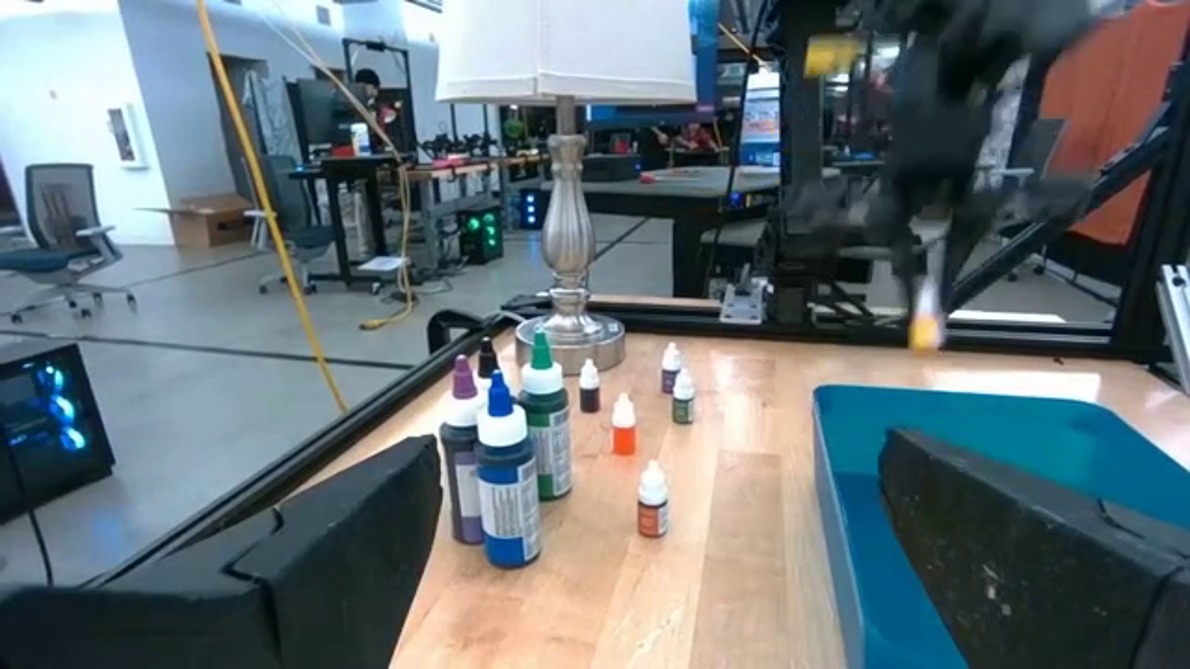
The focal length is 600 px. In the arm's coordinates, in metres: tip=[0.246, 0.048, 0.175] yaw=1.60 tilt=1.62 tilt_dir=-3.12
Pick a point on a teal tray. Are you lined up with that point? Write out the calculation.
Teal tray: pixel (1014, 428)
Spot straight below the gripper: below the picture
Gap right in the picture ≈ 0.263 m
Gap up in the picture ≈ 0.262 m
Picture right, in the arm's axes = (cos(yaw), sin(yaw)) = (cos(1.60), sin(1.60)) = (-0.029, 1.000)
Picture up, in the arm's axes = (-sin(yaw), cos(yaw)) = (-1.000, -0.029)
Move = gap right * picture right + gap up * picture up = 0.263 * (-0.029, 1.000) + 0.262 * (-1.000, -0.029) = (-0.270, 0.255) m
Goal = tip + move = (0.246, 0.048) + (-0.270, 0.255) = (-0.024, 0.303) m
Length of the move = sqrt((-0.270)^2 + 0.255^2) = 0.371 m
Lined up (within 0.02 m)? 0.371 >= 0.02, so no
